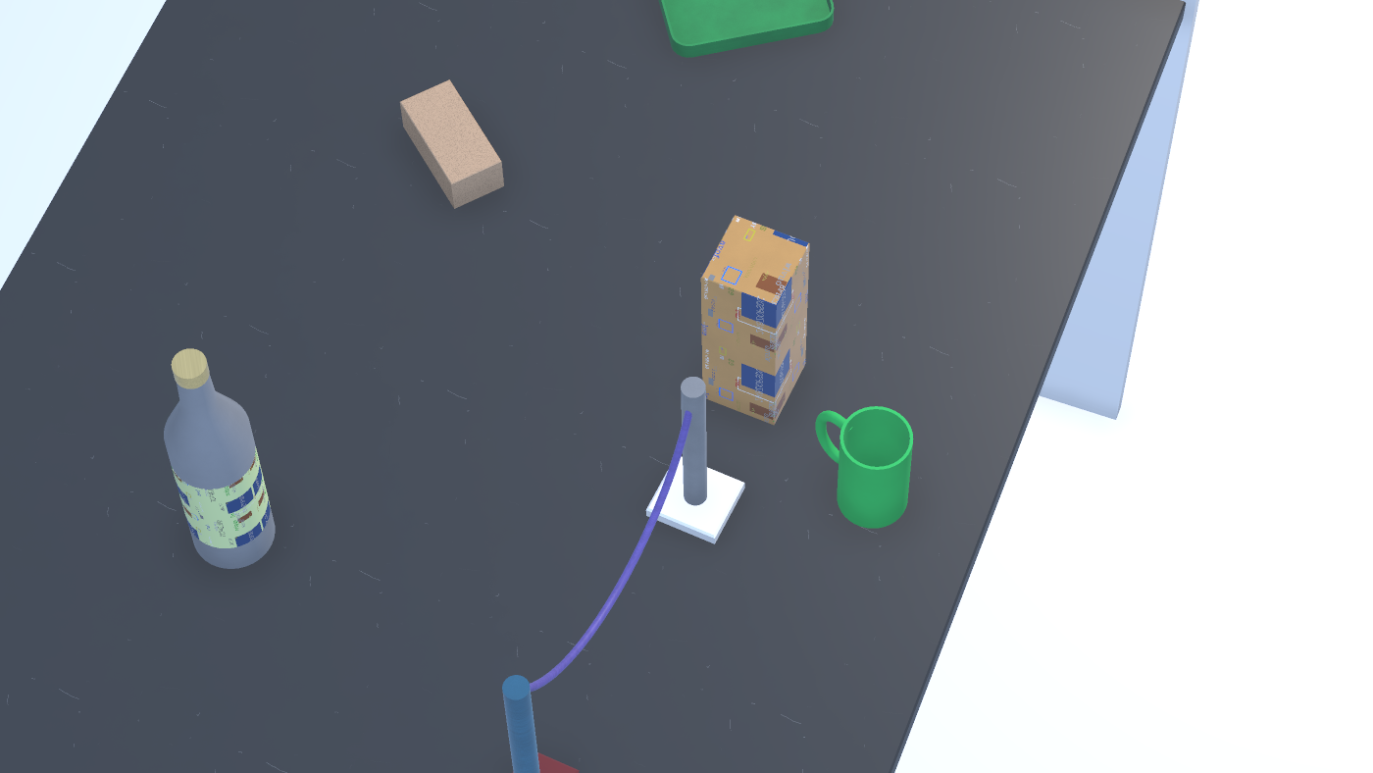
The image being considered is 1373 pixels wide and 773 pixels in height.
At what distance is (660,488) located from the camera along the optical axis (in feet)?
10.31

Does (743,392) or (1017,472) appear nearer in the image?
(743,392)

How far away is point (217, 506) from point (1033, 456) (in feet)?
4.56

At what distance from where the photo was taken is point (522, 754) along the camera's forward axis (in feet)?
9.44

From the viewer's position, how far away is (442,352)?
3.24 meters

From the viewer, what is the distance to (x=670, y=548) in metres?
3.13

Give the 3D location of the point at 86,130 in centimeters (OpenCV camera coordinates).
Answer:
(-77.3, -32.9, 439.1)

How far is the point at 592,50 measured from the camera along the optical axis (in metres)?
3.42

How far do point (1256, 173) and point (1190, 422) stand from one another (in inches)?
15.06

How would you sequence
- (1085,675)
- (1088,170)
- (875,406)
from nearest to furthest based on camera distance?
(875,406), (1088,170), (1085,675)

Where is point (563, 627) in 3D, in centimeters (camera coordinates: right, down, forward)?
(-11.2, 21.8, 308.6)

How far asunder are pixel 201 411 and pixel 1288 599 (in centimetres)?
159.4

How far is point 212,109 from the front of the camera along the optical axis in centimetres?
338.4

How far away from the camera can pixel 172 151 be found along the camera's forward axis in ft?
11.02

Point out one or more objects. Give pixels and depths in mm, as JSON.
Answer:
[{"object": "mug", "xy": [870, 463], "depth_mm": 3157}]

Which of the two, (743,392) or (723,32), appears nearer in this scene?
(743,392)

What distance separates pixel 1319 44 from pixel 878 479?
1.62 meters

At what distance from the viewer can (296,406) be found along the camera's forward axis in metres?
3.21
